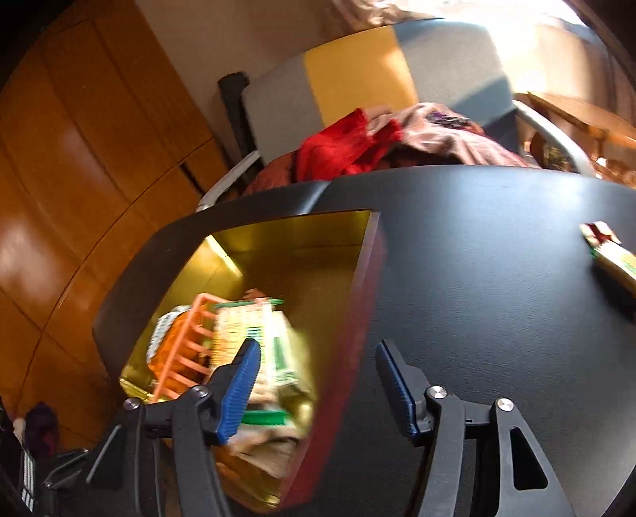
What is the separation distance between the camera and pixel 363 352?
0.667 feet

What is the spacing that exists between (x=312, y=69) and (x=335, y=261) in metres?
0.90

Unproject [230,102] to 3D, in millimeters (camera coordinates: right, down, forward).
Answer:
(-457, -932, 984)

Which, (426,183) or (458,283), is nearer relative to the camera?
(458,283)

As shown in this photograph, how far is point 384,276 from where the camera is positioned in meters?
0.25

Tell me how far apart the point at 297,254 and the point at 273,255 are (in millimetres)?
43

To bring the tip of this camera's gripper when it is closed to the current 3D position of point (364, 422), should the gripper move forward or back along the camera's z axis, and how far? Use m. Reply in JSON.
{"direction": "forward", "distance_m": 0.034}

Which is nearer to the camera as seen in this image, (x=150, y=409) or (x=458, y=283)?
(x=150, y=409)

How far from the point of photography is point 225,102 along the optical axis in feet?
3.26

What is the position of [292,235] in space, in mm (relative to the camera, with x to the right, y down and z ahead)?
(-32, -56, 312)

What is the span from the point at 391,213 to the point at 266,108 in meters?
0.95

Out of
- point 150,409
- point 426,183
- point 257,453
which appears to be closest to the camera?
point 150,409

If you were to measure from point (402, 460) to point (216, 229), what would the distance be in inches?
22.21

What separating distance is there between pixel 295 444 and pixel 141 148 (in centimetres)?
146.8

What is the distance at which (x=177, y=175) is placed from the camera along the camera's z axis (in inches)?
45.67

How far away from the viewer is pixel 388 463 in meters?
0.13

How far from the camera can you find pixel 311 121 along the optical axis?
2.811 feet

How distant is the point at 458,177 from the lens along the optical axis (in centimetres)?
31.2

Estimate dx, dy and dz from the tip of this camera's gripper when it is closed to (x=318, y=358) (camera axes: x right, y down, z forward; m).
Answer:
(0.001, 0.035, 0.085)

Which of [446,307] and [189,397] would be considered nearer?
[189,397]

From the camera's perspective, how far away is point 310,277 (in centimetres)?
28.8

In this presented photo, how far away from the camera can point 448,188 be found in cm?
30.5

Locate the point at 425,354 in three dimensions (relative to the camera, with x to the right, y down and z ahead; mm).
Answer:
(89, 62, 180)

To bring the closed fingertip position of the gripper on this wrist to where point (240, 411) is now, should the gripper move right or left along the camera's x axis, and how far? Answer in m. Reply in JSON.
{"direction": "left", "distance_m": 0.030}

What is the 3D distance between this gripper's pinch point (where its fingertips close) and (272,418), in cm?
6.7

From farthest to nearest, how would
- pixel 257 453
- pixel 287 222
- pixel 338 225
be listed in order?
1. pixel 287 222
2. pixel 338 225
3. pixel 257 453

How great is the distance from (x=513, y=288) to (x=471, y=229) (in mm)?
94
